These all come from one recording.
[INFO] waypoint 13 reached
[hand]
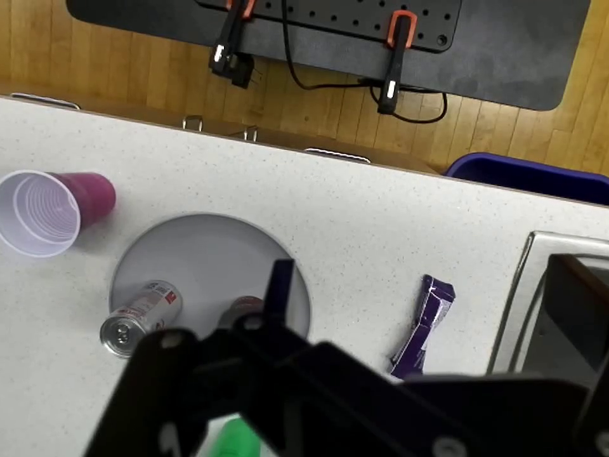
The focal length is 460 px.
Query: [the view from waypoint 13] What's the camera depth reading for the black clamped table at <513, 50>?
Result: About 52.9 centimeters.
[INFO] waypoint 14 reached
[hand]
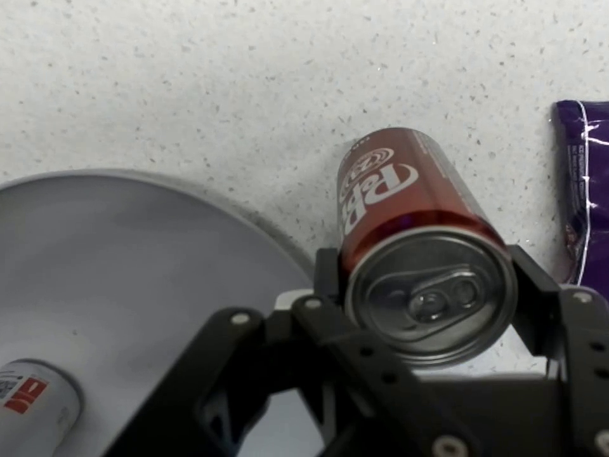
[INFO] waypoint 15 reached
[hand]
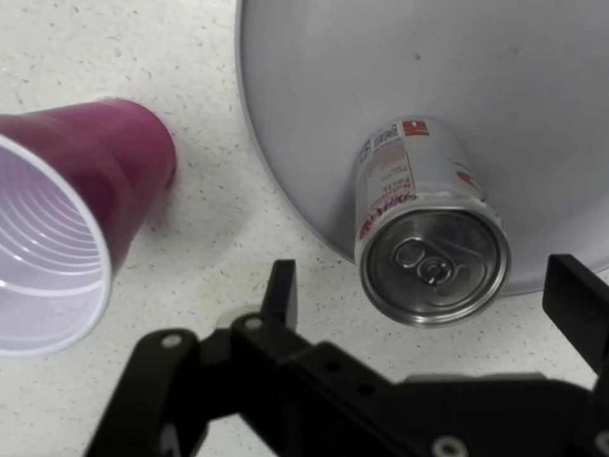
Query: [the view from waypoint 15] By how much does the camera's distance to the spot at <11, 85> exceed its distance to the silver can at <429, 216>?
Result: About 10.5 centimeters.
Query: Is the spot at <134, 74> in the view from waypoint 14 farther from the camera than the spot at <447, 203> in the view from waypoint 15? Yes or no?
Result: Yes.
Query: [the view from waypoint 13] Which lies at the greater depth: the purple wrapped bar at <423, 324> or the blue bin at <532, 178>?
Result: The blue bin.
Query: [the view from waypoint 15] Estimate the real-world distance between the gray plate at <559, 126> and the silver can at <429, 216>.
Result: About 13.4 centimeters.
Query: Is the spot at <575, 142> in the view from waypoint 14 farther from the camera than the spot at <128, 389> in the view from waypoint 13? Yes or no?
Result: Yes.
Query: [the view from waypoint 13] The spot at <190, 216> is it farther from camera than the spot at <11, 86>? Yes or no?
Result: No.
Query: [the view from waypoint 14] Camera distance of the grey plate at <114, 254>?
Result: About 26.9 centimeters.
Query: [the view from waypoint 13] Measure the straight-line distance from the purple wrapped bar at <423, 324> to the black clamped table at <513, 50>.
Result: About 35.0 centimeters.
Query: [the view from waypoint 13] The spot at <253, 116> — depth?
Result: About 141.7 centimeters.
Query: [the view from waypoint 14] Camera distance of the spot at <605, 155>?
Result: About 21.0 centimeters.
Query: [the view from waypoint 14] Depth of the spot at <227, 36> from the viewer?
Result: About 22.3 centimeters.
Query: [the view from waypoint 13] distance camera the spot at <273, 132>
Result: About 138.2 centimeters.
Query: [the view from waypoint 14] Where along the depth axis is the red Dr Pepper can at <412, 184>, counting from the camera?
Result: About 16.0 centimeters.
